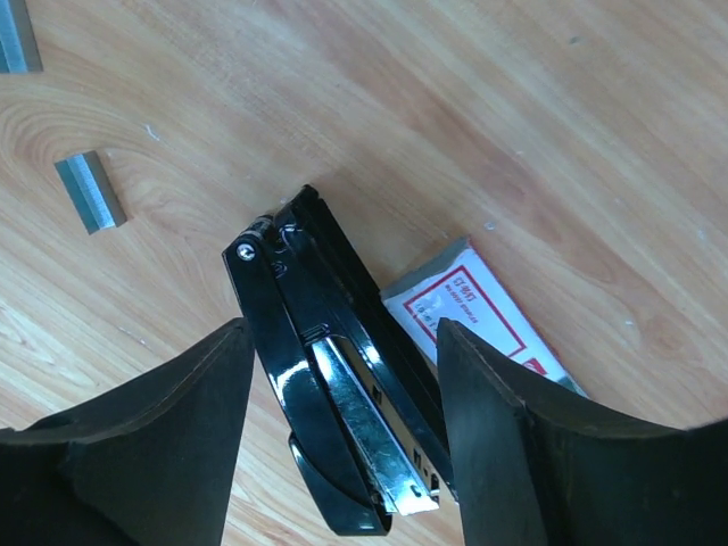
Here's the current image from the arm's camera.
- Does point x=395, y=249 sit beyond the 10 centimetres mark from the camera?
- Yep
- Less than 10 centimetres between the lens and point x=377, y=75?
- Nope
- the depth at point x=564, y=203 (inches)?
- Approx. 6.9 inches
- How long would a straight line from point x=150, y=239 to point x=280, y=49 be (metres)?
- Approx. 0.088 metres
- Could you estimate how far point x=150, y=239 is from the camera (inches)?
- Approx. 7.4 inches
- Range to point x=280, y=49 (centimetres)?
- Approx. 15.9 centimetres
